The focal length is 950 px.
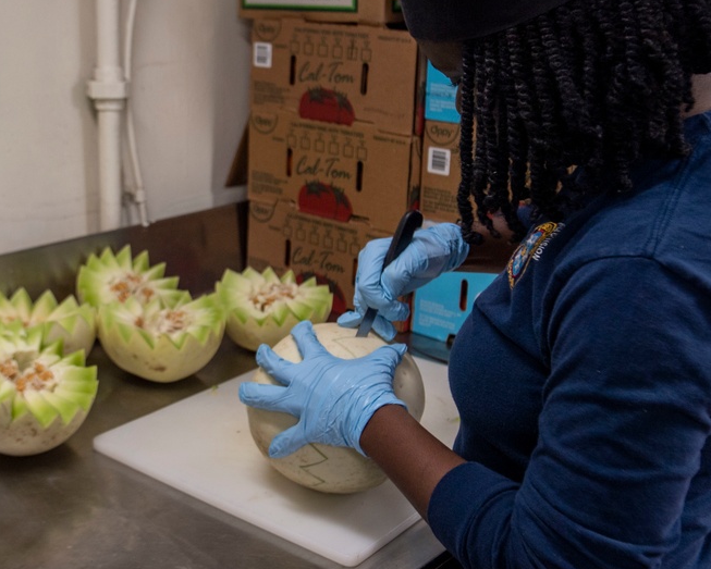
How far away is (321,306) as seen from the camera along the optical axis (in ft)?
6.03

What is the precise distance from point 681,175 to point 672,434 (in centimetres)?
24

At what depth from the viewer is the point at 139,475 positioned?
140 cm

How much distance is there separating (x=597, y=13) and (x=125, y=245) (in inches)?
53.2

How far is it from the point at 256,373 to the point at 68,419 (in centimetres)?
29

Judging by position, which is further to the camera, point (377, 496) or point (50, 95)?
point (50, 95)

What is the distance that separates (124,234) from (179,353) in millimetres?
462

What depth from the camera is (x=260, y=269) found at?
231 cm

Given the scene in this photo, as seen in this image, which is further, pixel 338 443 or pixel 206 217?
pixel 206 217

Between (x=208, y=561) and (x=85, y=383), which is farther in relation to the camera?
(x=85, y=383)

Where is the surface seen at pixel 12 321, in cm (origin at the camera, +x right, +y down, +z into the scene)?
(-60, 7, 162)

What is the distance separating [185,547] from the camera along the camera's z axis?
48.3 inches

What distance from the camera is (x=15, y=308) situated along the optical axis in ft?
5.55

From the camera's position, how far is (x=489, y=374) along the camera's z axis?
1056mm

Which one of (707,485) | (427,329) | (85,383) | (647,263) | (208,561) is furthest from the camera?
(427,329)

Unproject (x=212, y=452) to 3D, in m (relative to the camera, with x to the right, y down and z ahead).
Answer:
(-0.22, 0.26, 1.45)

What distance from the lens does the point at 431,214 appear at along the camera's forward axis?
200 cm

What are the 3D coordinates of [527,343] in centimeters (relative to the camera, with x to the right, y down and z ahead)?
(18, 6, 101)

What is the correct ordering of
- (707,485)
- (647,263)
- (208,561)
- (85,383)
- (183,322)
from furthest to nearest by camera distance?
(183,322), (85,383), (208,561), (707,485), (647,263)

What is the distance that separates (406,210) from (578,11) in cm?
115

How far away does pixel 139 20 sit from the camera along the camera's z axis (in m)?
2.09

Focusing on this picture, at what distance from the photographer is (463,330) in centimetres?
114

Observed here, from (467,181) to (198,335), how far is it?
77 cm
